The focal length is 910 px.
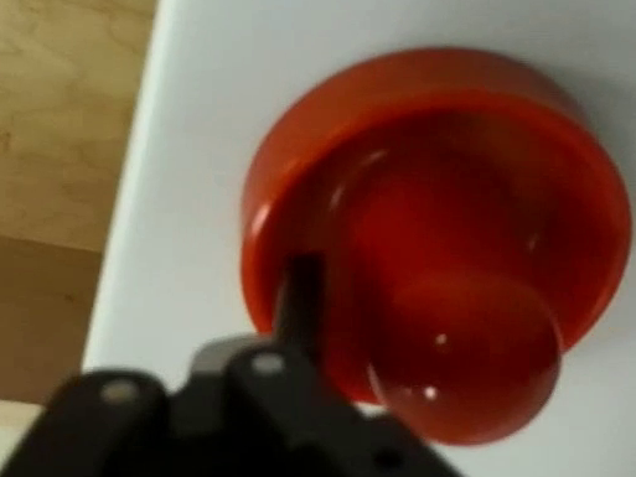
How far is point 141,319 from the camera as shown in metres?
0.20

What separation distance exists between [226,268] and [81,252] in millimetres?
214

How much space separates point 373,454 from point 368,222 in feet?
0.22

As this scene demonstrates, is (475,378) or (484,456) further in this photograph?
(484,456)

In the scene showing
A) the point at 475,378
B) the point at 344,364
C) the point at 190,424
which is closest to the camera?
the point at 190,424

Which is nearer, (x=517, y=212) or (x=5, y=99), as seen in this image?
(x=517, y=212)

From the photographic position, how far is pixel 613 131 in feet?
0.59

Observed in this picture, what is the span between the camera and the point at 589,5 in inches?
6.38

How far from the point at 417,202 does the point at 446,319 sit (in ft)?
0.08

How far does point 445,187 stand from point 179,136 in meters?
0.05

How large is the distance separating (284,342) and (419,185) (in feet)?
0.14

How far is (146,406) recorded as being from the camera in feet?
0.37

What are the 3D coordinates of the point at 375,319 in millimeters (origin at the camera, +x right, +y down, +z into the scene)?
(10, 13, 151)

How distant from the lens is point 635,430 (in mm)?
233

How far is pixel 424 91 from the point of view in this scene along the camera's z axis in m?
0.15

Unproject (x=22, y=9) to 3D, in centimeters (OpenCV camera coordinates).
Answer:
(-10.6, -8.3, 32.7)

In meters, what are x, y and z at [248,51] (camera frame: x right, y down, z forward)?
(-0.012, -0.034, 0.161)

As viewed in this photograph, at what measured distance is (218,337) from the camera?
203mm

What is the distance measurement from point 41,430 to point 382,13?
92mm

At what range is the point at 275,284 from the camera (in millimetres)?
167

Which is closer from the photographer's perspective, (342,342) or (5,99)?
(342,342)

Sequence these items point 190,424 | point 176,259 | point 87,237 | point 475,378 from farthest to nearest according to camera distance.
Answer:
point 87,237 > point 176,259 > point 475,378 > point 190,424

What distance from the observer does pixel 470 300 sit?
142 mm
